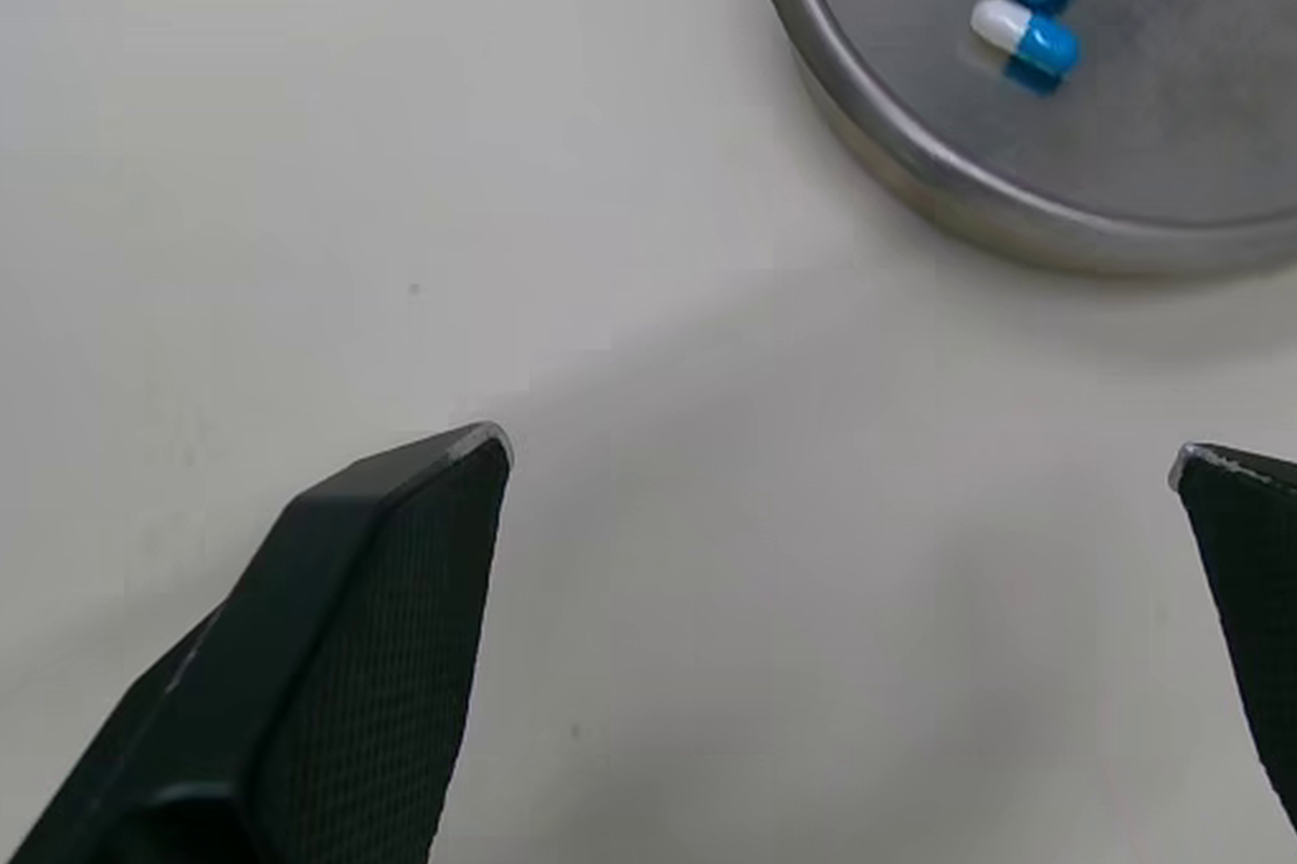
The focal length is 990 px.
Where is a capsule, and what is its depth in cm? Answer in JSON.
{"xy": [1022, 34], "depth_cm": 18.1}
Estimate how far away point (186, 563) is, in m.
0.140
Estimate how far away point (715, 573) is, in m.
0.138
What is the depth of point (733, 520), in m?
0.144
